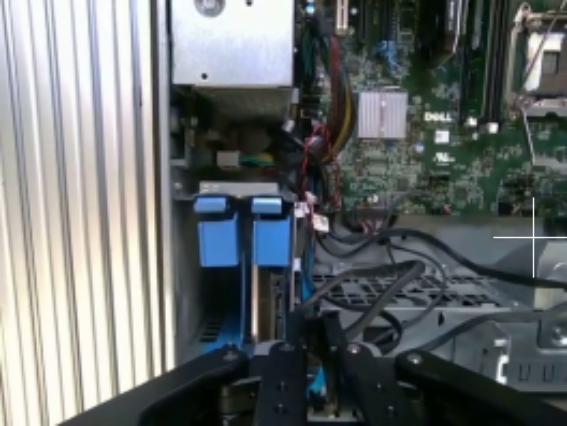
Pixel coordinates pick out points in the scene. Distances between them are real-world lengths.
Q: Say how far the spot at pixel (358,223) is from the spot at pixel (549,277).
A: 155mm
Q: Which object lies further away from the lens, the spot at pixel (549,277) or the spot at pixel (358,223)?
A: The spot at pixel (358,223)
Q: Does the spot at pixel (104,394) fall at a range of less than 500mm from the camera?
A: Yep
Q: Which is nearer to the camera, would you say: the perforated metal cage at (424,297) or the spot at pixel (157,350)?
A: The perforated metal cage at (424,297)
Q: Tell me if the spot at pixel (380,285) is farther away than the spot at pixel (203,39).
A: Yep
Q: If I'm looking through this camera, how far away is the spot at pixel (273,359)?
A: 100mm
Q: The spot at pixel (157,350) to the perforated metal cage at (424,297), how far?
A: 273mm
